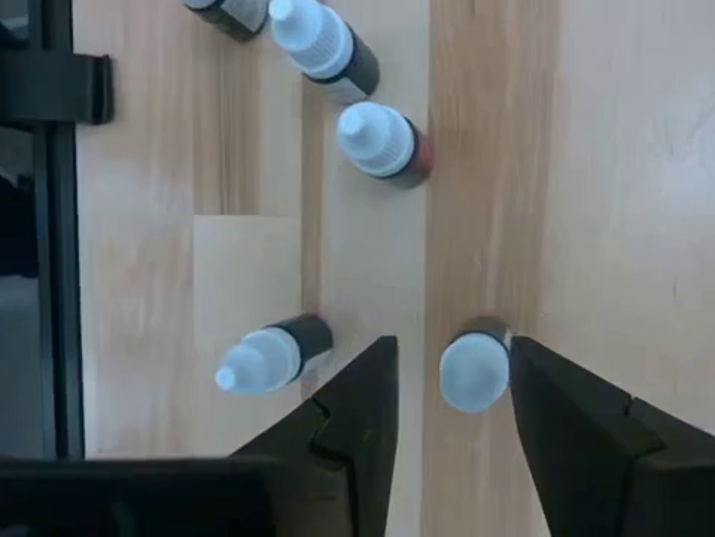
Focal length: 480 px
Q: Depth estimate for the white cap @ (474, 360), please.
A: 0.118 m.
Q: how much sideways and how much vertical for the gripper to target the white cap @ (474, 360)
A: Right: 0.006 m, down: 0.006 m.
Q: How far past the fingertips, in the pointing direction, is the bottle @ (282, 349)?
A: 0.024 m.
